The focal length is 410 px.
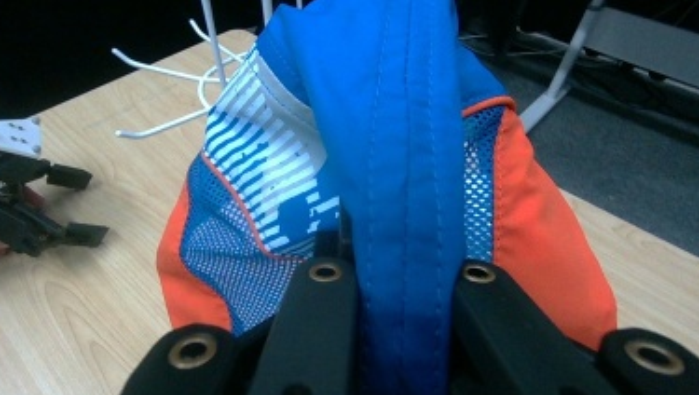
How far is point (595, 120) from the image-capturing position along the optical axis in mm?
1590

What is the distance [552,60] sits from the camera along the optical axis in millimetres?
1878

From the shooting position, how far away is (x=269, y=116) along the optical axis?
12.9 centimetres

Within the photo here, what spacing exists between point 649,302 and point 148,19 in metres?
1.514

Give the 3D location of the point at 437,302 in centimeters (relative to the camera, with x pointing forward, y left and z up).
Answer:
(7.5, -1.6, -1.9)

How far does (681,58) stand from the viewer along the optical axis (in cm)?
130.8

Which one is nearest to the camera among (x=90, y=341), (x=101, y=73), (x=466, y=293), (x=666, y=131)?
(x=466, y=293)

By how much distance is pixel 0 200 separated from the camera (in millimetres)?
348

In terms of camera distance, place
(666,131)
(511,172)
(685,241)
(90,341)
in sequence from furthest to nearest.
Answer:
(666,131) > (685,241) > (90,341) > (511,172)

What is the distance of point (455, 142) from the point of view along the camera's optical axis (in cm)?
8.5

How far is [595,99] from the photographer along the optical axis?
1686 mm

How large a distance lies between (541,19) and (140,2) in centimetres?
172.9

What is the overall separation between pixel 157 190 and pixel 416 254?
1.526ft

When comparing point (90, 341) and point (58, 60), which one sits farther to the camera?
point (58, 60)

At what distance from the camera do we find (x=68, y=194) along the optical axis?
0.463 metres

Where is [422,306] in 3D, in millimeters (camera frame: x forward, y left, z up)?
(75, -13, -20)

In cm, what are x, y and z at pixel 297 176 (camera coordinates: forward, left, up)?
(12.1, 1.6, 0.6)

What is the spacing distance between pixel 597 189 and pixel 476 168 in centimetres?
145.6

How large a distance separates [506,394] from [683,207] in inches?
63.95

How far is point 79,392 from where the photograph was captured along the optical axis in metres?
0.325

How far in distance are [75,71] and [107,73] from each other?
0.098m

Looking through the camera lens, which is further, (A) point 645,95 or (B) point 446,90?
(A) point 645,95

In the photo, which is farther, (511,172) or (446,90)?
(511,172)
